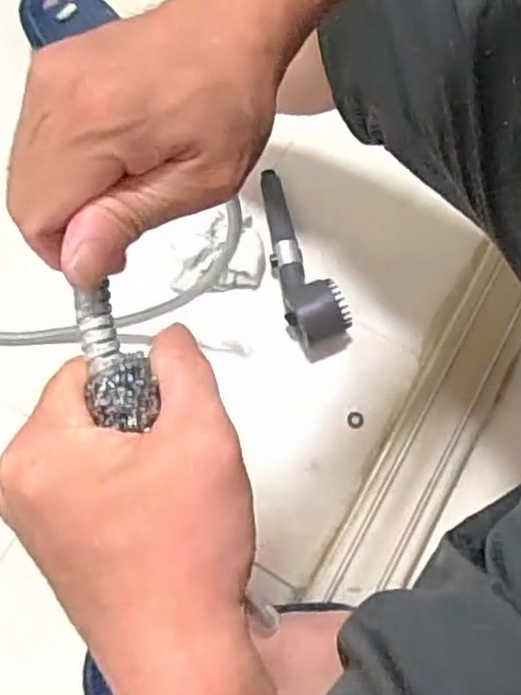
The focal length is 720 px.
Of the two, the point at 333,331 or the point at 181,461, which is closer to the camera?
the point at 181,461

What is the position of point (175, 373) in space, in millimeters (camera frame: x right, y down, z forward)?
(-31, 9, 268)

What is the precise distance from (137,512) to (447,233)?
0.70 m

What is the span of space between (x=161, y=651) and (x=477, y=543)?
0.28 metres

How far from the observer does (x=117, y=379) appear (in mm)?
263

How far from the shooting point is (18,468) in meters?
0.24

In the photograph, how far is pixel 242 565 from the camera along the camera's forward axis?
253 millimetres

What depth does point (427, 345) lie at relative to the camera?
2.795 feet

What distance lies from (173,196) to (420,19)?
342 millimetres

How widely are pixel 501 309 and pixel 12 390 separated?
0.58 metres

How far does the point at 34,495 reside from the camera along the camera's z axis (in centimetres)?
24.4

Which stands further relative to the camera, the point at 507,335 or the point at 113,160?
the point at 507,335

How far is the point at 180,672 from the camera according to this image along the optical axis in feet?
0.77

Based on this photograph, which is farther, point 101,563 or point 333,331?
point 333,331

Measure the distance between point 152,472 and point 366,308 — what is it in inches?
25.76

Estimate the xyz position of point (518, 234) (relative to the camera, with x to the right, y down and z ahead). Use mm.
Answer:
(189, -83, 511)

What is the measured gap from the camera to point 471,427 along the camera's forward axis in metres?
0.82

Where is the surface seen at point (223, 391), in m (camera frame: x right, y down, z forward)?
(-0.043, 0.050, 0.876)

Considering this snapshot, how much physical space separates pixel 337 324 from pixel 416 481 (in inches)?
7.70

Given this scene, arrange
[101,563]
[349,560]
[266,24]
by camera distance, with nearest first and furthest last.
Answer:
[101,563]
[266,24]
[349,560]

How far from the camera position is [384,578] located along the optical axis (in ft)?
2.56

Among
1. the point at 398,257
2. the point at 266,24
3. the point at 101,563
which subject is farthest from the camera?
the point at 398,257

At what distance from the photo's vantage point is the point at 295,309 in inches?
32.60
